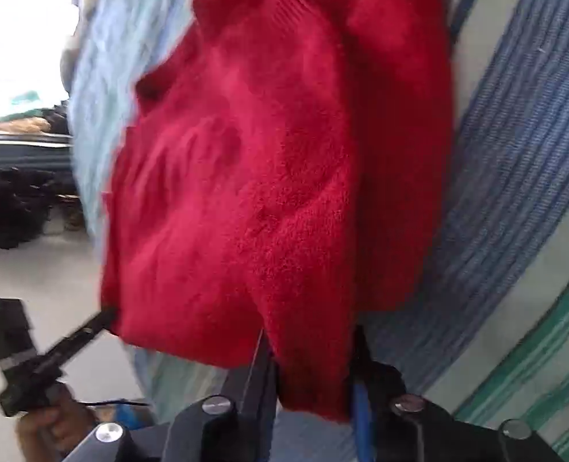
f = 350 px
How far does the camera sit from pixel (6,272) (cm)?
183 cm
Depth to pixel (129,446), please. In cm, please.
6 cm
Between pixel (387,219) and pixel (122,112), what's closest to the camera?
Pixel (387,219)
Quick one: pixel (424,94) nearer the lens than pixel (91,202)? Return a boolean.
True
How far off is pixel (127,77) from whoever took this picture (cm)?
41 cm
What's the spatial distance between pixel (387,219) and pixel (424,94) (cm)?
5 cm
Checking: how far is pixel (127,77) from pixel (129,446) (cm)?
46 cm
